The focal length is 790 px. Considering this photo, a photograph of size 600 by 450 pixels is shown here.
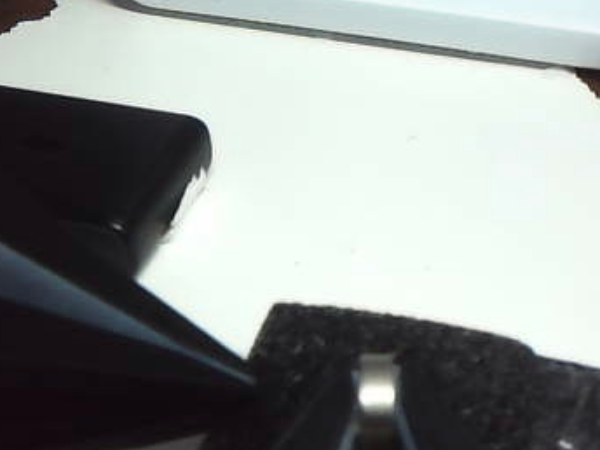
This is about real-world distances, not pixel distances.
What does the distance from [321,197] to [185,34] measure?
0.10m

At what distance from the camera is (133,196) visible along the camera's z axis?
19.6cm

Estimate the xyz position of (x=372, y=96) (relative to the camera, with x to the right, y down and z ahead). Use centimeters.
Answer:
(2.5, -4.4, 26.9)

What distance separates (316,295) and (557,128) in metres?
0.11

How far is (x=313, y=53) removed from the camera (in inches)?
11.28

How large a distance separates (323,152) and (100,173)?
0.07m

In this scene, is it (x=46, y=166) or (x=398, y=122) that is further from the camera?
(x=398, y=122)

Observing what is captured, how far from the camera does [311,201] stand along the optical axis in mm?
231

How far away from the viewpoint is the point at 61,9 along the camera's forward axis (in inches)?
12.48

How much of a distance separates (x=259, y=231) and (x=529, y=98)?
11.1 centimetres

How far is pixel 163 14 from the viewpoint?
1.011 feet

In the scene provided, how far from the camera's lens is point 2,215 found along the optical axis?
13.7cm

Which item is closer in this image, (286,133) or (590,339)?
(590,339)

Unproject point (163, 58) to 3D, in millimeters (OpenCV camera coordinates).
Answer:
(-49, -59, 284)

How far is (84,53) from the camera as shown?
28.9 cm

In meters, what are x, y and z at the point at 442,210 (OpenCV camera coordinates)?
(0.041, -0.004, 0.228)

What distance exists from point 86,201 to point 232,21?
0.431 feet

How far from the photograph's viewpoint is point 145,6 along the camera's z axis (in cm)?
31.6

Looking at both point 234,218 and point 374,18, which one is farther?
point 374,18

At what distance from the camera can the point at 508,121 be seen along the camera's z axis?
25.9 centimetres

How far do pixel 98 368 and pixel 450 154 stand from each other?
0.501 ft
